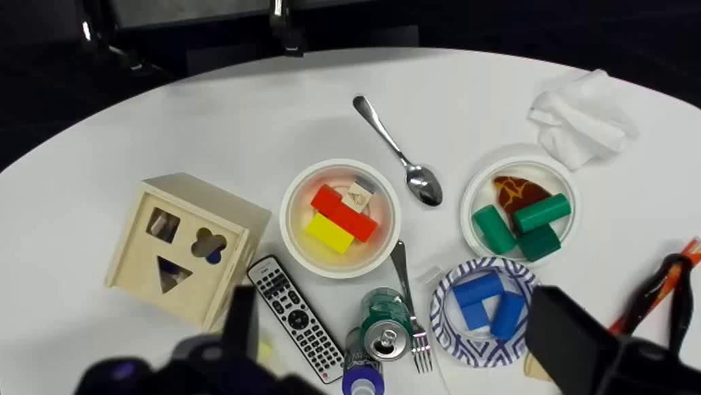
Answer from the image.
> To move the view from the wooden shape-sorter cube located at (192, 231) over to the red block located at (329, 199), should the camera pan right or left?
Right.
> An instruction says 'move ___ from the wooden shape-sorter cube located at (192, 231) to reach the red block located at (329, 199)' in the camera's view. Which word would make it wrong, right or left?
Left.
